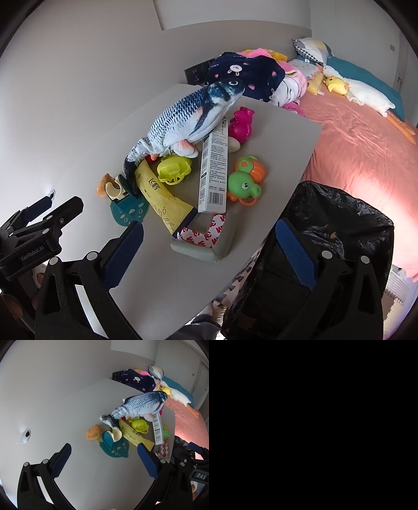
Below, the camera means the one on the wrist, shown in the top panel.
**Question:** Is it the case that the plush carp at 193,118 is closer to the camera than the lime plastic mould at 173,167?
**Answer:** yes

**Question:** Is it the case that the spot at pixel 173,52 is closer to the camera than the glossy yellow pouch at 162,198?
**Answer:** no

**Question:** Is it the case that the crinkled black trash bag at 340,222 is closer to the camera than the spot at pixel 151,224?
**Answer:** no

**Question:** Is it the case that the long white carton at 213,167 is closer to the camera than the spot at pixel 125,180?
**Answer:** yes

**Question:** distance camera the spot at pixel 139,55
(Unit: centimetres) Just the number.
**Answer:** 34.7

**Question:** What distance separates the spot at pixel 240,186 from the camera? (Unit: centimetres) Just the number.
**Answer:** 19.7

